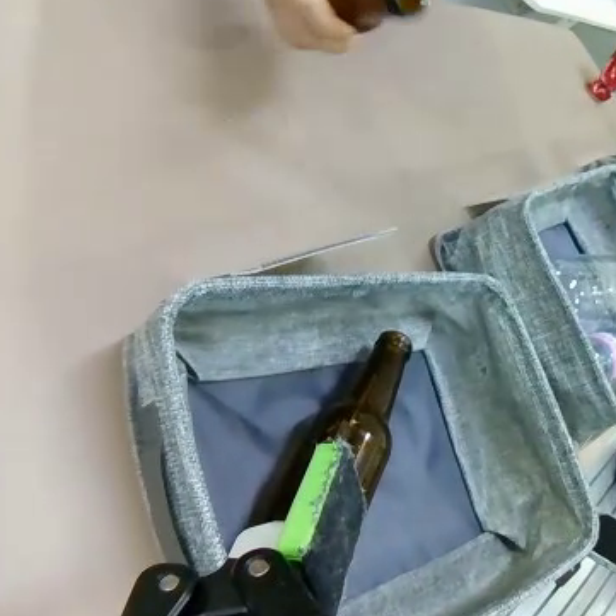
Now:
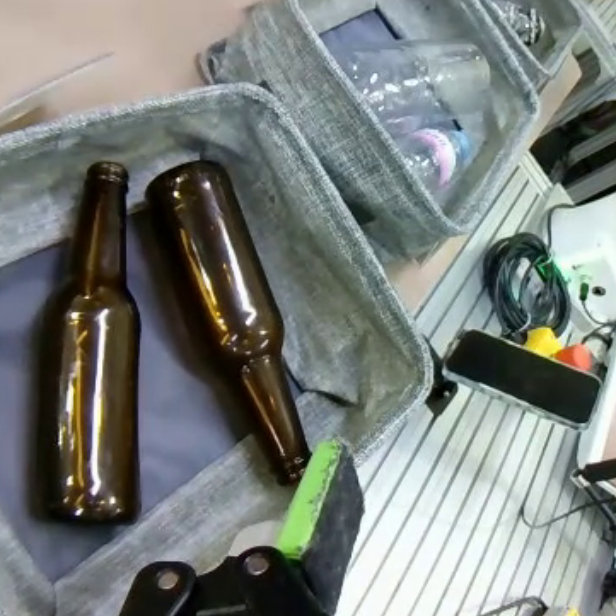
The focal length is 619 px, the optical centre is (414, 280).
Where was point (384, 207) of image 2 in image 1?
[571, 392]
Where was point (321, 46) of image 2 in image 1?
[545, 256]
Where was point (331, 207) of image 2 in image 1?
[538, 385]
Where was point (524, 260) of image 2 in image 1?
out of view
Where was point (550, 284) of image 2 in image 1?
out of view
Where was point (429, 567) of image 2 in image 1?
out of view
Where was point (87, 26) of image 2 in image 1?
[349, 195]
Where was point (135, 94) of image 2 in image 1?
[383, 262]
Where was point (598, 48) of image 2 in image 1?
out of view
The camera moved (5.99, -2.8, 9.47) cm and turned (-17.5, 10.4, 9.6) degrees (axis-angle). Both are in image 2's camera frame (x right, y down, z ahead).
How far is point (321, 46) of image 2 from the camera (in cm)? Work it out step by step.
In image 1: (545, 256)
Lens distortion: too large to triangulate
Estimated depth ≈ 37.7 cm
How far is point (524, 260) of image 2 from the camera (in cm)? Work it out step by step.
In image 1: out of view, so can't triangulate
Estimated depth ≈ 89.1 cm
